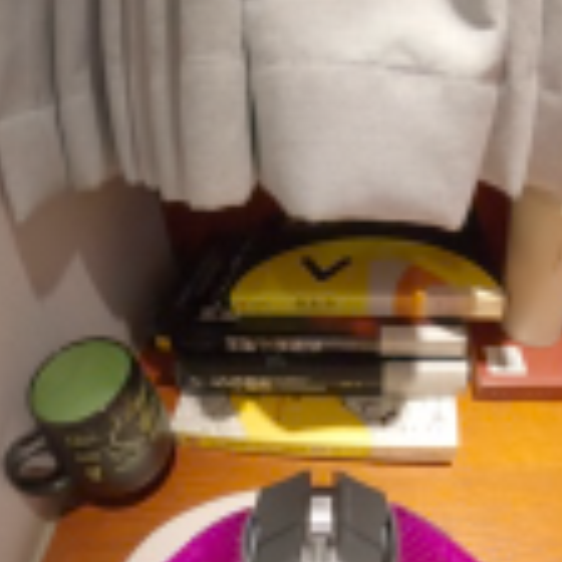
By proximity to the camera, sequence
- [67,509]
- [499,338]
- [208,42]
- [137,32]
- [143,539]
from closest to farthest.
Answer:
[208,42]
[137,32]
[143,539]
[67,509]
[499,338]

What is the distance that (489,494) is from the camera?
0.26 meters

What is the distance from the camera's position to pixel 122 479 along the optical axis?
0.847 ft

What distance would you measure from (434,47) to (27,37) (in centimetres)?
24.1

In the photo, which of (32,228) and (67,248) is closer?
(32,228)

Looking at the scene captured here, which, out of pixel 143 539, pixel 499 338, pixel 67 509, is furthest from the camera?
pixel 499 338

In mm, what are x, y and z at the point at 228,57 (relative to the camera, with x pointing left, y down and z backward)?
(24, -97, -171)

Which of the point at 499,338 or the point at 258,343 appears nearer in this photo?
the point at 258,343

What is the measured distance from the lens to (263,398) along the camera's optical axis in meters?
0.33

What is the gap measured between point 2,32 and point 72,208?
0.536ft

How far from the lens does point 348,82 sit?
0.17 meters

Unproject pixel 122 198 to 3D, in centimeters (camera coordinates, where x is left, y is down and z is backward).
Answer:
(14.9, -8.1, -39.3)

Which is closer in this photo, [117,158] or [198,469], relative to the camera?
[117,158]

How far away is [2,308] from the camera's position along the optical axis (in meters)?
0.25

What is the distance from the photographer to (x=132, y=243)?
0.41m

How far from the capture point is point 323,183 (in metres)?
0.18

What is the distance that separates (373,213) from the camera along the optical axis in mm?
187

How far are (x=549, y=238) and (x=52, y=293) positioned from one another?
371 mm

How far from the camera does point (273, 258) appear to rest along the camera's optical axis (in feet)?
1.24

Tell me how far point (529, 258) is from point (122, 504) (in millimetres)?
365

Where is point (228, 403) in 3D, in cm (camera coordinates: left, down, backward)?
(4.2, 9.4, -32.9)

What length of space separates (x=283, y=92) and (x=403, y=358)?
0.666ft

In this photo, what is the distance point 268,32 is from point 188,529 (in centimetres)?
29.4
